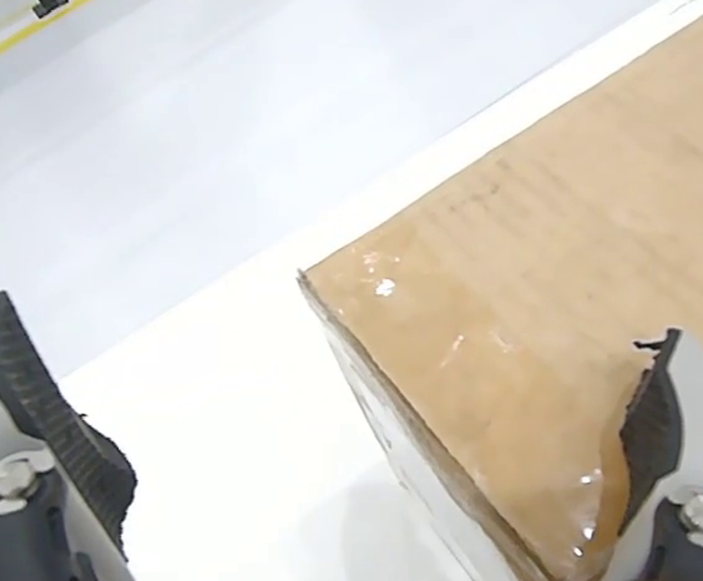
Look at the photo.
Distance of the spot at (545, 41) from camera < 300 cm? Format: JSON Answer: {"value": true}
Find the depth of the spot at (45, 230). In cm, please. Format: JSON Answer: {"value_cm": 154.5}
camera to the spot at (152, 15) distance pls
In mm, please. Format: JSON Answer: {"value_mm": 2115}
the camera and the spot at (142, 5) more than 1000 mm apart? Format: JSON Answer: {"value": true}
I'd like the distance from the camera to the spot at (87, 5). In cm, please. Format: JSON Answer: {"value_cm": 230.8}
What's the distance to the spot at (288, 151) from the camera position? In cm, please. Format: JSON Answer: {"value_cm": 149.6}
